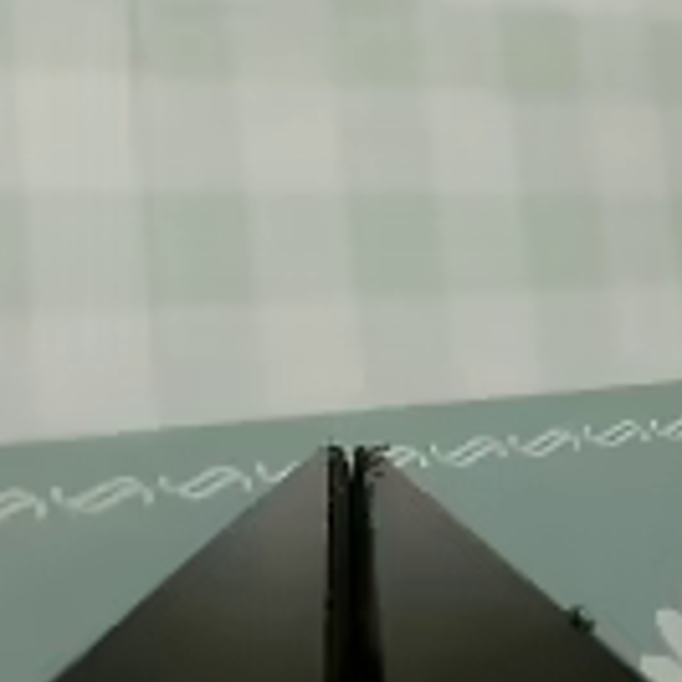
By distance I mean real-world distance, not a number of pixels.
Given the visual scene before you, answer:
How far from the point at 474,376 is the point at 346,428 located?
5.7 centimetres

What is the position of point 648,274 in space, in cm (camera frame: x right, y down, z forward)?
(12.7, -2.8, 50.5)

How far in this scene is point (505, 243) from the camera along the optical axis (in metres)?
0.475

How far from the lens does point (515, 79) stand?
490 mm

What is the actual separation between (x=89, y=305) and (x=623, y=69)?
0.255m

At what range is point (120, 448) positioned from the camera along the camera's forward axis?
39.7 centimetres

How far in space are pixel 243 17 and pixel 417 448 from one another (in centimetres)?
16.6

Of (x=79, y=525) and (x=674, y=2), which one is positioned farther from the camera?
(x=674, y=2)

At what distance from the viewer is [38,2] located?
0.403 metres

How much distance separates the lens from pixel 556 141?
49.5 centimetres

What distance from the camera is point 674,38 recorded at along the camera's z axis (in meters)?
0.534

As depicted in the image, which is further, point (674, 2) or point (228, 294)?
point (674, 2)

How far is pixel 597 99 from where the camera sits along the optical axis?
50.7 cm

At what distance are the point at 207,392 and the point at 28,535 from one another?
0.242 ft

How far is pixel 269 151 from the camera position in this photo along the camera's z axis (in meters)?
0.435

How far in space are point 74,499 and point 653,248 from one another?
0.854 feet

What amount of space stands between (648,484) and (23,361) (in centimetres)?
24.9

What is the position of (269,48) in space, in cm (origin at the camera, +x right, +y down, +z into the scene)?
(-2.6, -10.5, 44.0)

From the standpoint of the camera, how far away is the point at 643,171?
0.513 meters

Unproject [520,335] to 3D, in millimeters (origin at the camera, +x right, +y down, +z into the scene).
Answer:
(69, -2, 472)

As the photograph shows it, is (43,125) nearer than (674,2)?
Yes
